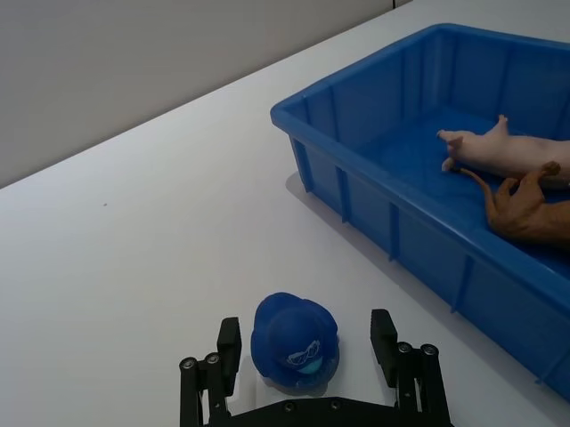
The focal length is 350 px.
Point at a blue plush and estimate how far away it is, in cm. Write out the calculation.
Position in the image: (294, 343)
Edge pixels: (250, 343), (338, 343)
Size in the image = 338 - 250 = 88 px
Actual size ≈ 4.2 cm
Distance = focal length * actual size / size in the image = 350 * 4.2 / 88 = 16.7 cm
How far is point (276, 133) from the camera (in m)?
0.35
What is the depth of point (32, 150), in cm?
38.7
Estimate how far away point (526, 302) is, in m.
0.14
